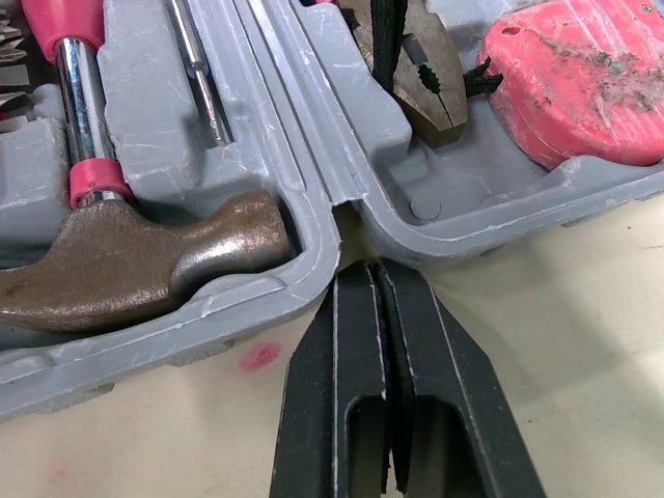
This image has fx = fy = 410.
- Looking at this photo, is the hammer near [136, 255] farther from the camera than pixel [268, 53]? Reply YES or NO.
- NO
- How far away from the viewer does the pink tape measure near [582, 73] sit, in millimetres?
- About 99 mm
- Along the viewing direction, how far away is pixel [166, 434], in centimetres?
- About 9.0 cm
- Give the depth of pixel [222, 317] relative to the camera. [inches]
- About 2.9 in
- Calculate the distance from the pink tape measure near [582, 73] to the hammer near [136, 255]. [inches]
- About 4.4 in
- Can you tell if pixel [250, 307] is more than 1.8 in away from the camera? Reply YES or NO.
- YES
